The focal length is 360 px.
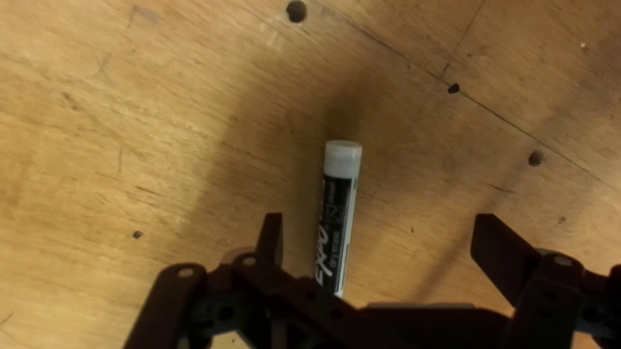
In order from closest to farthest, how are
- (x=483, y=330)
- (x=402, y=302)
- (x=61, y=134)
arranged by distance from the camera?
(x=483, y=330) → (x=61, y=134) → (x=402, y=302)

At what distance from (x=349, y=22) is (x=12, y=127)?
0.154m

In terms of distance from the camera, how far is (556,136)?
0.204m

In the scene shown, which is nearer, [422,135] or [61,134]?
[61,134]

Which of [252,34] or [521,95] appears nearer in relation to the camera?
[252,34]

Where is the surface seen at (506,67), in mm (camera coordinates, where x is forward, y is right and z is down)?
(186, 101, -57)

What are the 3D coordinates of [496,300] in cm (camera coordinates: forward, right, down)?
(23.1, 11.9, 8.1)

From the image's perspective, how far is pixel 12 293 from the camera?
0.563 feet

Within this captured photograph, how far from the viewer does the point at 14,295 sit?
172 mm

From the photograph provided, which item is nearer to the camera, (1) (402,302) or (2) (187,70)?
(2) (187,70)

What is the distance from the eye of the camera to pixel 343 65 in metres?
0.170

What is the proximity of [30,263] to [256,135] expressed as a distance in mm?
123

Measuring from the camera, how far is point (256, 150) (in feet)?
0.569

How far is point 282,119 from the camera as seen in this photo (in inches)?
6.77

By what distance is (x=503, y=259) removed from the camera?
0.135 metres

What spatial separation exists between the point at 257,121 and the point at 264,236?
0.202 ft

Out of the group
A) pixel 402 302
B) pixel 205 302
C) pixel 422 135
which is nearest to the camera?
pixel 205 302

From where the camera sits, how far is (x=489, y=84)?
0.187 meters

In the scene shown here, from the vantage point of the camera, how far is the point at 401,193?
195 millimetres

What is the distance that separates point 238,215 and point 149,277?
5.6 centimetres

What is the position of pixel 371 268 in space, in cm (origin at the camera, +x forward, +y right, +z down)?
(20.6, 3.4, 5.3)

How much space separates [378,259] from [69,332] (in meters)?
0.167

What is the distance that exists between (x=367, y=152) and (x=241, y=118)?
0.066m
